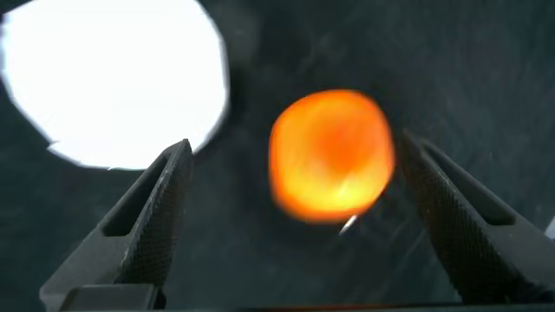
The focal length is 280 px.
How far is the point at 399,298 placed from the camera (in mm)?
232

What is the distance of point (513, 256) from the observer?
2.48 inches

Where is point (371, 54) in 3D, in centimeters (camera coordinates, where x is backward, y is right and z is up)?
(-21.9, 7.8, 7.9)

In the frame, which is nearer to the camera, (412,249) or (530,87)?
(412,249)

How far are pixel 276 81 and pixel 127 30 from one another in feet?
0.310

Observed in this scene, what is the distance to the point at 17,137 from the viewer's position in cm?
15.0

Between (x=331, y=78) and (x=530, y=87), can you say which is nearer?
(x=331, y=78)

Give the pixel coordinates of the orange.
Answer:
[330, 155]

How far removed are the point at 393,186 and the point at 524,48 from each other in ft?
0.662

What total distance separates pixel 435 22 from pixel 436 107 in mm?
73

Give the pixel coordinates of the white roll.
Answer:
[114, 78]

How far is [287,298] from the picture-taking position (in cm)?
20.0

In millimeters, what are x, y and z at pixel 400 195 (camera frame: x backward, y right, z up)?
(-231, 106, -33)

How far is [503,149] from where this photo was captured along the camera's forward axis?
0.872ft

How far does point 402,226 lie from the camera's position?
9.13 inches

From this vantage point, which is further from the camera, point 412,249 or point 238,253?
point 412,249

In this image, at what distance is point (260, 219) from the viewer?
19.3 cm

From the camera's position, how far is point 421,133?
23.6 cm

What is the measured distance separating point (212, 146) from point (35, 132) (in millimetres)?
96
